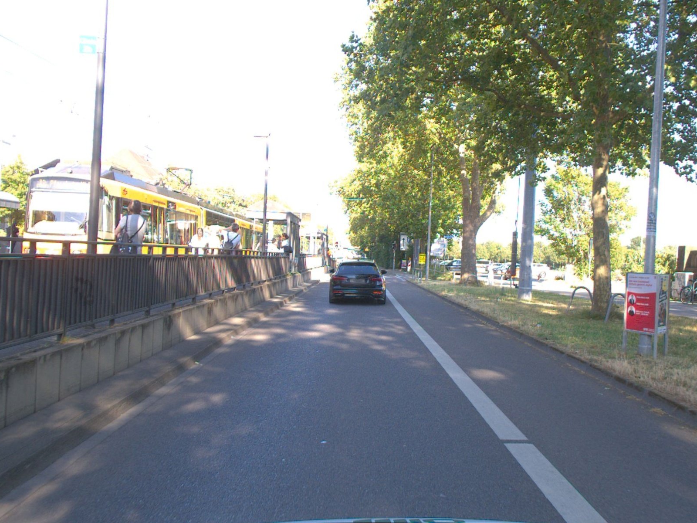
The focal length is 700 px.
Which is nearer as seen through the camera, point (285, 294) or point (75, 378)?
point (75, 378)

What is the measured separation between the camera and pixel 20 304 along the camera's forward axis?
6003mm

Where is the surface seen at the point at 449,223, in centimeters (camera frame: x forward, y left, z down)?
(6120, -880, -319)

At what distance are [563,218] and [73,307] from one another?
59685mm

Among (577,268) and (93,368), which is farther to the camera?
(577,268)

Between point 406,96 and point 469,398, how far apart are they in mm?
13667

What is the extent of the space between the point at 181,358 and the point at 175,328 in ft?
4.25

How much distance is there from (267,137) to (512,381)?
15.9 metres

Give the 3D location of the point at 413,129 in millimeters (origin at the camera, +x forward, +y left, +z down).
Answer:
(39716, -3659, -7112)

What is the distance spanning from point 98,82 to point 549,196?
55090 millimetres

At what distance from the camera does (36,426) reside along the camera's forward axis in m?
5.67

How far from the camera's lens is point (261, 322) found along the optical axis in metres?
15.9

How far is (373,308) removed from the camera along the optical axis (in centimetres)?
2064

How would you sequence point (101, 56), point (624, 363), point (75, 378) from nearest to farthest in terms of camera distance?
1. point (75, 378)
2. point (101, 56)
3. point (624, 363)

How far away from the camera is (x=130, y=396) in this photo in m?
7.09

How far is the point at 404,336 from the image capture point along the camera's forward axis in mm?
13543

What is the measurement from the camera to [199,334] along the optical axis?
39.4 feet

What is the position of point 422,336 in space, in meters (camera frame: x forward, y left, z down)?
(13.41, -1.42, 1.37)

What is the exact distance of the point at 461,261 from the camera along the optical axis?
39.6 m

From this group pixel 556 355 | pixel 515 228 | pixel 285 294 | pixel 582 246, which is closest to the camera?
pixel 556 355

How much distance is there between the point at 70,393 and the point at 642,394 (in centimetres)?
615

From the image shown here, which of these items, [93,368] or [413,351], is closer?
[93,368]

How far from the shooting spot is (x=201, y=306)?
40.9ft
